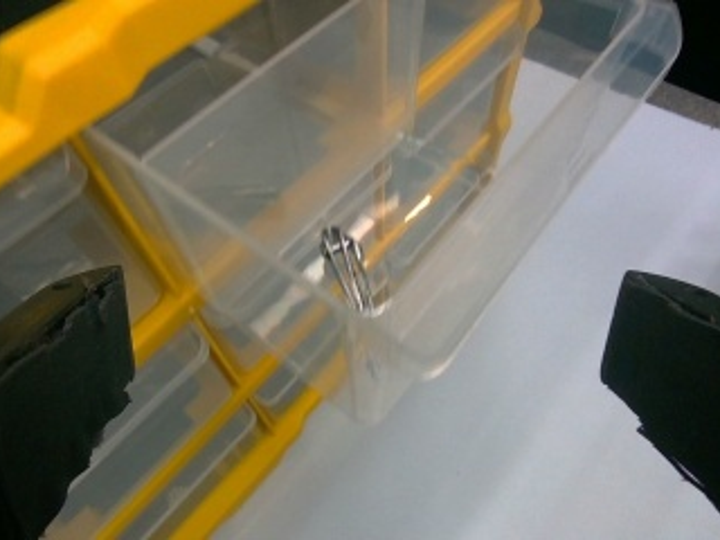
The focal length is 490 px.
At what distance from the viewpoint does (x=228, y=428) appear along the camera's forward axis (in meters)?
0.259

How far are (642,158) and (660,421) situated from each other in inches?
19.22

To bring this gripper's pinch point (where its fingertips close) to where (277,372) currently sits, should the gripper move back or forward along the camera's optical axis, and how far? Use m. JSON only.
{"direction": "forward", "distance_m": 0.160}

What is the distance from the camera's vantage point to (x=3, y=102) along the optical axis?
0.096m

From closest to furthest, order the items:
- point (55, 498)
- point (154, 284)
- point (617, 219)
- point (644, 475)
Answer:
point (55, 498)
point (154, 284)
point (644, 475)
point (617, 219)

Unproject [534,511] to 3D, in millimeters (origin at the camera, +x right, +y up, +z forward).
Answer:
(114, -160, 331)

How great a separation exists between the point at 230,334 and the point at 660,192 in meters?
0.432

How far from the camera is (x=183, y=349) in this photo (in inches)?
7.38

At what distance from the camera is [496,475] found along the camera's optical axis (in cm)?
34.3

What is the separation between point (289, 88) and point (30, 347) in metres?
0.110

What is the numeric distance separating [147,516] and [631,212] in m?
0.452

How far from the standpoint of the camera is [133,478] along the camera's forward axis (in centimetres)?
21.9

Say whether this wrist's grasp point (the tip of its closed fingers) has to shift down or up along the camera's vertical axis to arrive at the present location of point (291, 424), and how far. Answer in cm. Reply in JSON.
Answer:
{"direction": "down", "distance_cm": 10.1}

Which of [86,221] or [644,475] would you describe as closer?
[86,221]

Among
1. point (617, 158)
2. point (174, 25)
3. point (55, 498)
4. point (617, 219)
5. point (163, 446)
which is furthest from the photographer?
point (617, 158)

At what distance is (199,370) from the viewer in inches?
8.48

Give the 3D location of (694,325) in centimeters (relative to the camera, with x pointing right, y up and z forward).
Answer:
(4.8, -0.8, 7.4)

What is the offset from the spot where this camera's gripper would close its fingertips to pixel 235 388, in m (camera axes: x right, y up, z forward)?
(-0.066, -0.055, 0.139)

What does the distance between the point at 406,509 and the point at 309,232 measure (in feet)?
0.718

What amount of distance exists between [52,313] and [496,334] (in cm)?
36.8

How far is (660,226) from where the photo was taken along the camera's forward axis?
452 mm

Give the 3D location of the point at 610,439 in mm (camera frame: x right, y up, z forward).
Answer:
(175, -119, 355)

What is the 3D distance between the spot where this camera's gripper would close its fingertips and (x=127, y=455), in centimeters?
15.4

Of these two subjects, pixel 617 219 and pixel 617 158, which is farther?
pixel 617 158

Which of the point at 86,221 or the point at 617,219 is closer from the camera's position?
the point at 86,221

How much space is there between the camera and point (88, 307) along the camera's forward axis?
7.2 cm

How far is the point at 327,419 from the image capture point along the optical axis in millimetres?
364
